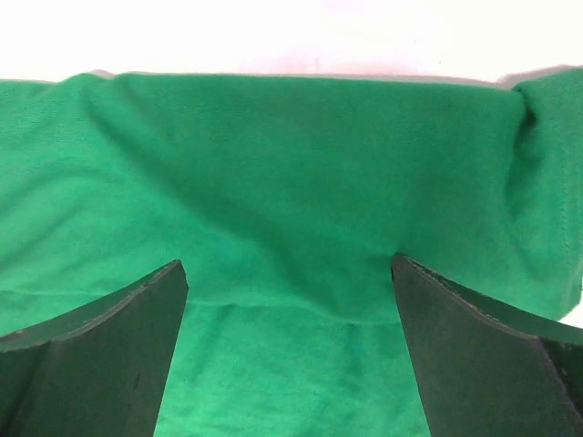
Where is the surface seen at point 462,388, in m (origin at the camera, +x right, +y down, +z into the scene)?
(0.043, 0.042, 0.090)

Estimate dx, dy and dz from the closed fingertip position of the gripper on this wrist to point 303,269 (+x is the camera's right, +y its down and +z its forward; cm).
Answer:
(0.6, 0.4, 1.8)

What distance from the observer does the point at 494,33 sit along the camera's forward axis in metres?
0.133

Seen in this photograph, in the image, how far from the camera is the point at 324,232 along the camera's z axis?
160mm

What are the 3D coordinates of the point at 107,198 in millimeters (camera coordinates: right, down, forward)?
(-95, -12, 180)

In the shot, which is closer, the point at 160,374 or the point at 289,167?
the point at 160,374

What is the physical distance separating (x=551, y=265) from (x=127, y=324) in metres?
0.159

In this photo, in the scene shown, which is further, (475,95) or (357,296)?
(357,296)

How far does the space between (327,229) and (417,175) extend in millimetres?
44

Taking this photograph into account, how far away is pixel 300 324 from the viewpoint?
7.67 inches

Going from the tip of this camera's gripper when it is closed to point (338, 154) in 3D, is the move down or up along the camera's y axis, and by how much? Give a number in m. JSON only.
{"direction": "up", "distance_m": 0.046}

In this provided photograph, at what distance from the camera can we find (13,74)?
0.185 m

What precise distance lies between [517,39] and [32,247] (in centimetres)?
25.1

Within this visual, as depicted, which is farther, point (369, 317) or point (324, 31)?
point (369, 317)

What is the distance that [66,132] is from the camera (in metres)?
0.167

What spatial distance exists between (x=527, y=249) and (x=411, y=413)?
0.387 ft

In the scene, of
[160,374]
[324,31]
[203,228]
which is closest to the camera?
[160,374]

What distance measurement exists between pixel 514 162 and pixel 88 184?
0.636 feet

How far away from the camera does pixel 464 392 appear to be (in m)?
0.089

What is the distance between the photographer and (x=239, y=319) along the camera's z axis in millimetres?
201

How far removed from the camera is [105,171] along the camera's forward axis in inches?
6.79

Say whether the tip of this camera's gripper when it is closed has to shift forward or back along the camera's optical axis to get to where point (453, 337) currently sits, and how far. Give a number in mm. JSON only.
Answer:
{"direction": "back", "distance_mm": 55}

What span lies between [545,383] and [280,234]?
0.116 metres

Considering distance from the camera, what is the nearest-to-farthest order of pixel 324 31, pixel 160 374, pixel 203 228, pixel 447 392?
pixel 447 392, pixel 160 374, pixel 324 31, pixel 203 228

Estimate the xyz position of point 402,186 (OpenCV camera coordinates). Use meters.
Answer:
(0.045, -0.015, 0.147)

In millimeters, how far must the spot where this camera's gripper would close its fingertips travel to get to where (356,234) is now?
32

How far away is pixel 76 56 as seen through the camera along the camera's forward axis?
0.177 meters
